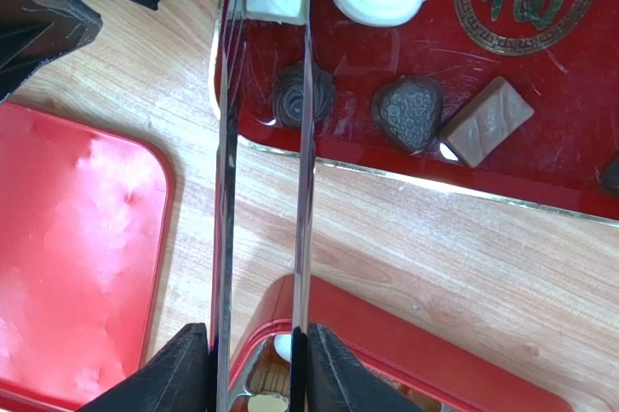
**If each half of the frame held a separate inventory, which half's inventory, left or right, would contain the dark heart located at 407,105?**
Right

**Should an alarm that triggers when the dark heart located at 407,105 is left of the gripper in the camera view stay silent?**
Yes

